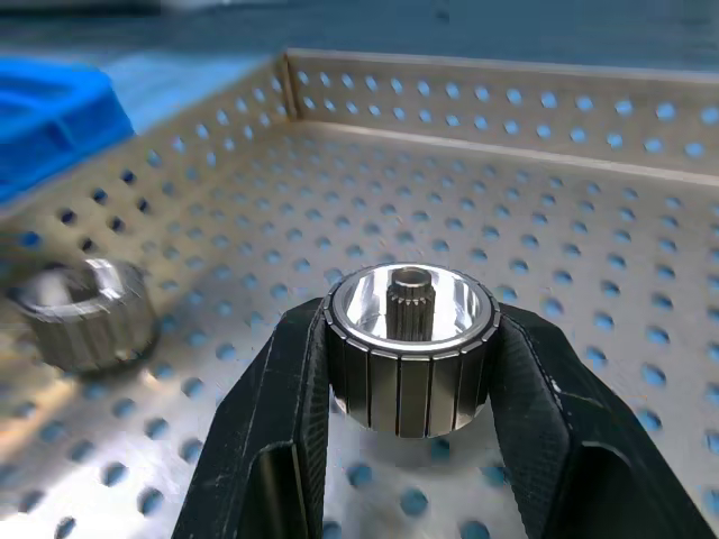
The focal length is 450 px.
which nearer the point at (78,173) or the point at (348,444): The point at (348,444)
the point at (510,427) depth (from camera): 3.1 inches
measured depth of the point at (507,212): 7.1 inches
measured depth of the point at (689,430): 4.3 inches
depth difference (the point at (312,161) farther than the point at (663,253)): 3.1 inches
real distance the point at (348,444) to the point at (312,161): 6.3 inches
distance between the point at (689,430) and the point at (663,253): 2.8 inches
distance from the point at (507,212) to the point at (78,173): 6.6 inches
